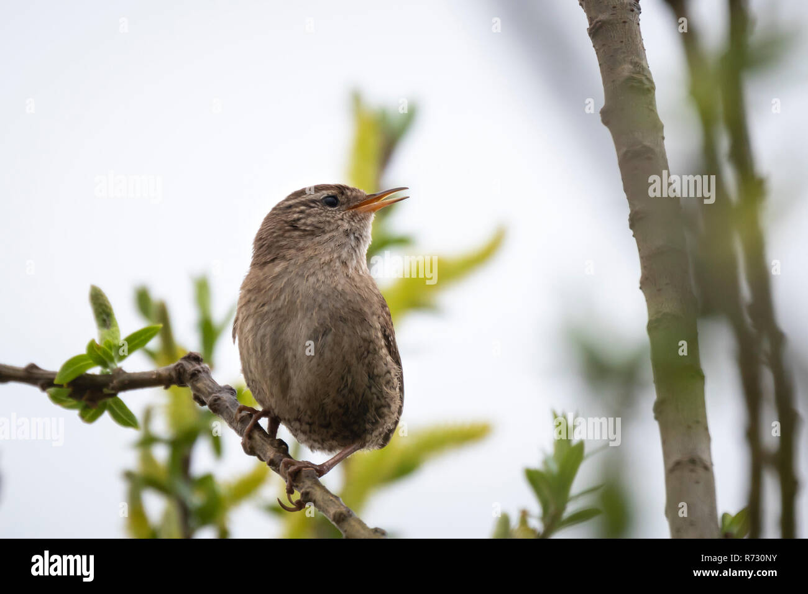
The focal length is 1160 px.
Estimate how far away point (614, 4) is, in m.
0.232
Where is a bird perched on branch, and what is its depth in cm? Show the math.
Pixel: (320, 327)
Edge pixels: (301, 507), (312, 187)
Apparent size = sqrt((312 - 301)**2 + (507 - 187)**2) = 320 px
Actual size ~ 10.3 cm
Depth = focal length * actual size / apparent size = 1160 * 10.3 / 320 = 37.3 cm
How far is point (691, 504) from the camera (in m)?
0.207
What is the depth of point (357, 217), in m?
0.417
